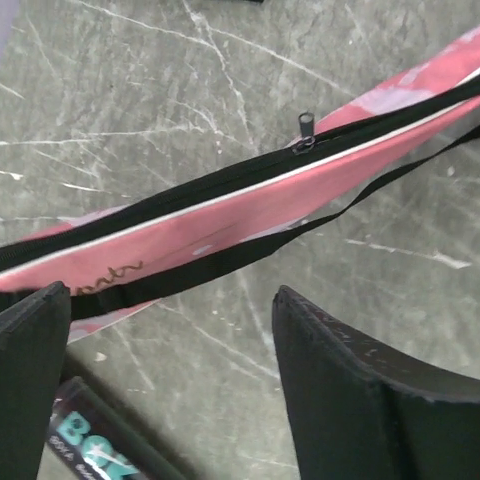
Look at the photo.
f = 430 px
Distance from the end of the fingers to the black strap at (189, 275), please.
[1] 16.1 centimeters [2] 30.1 centimeters [3] 8.6 centimeters [4] 56.3 centimeters
Answer: 1
How much distance separates the camera from the bag at (139, 252)?
[1] 26.2 centimeters [2] 53.0 centimeters
Answer: 1
Align with the bag at (139, 252): left or right?
[1] right [2] left
Answer: 2
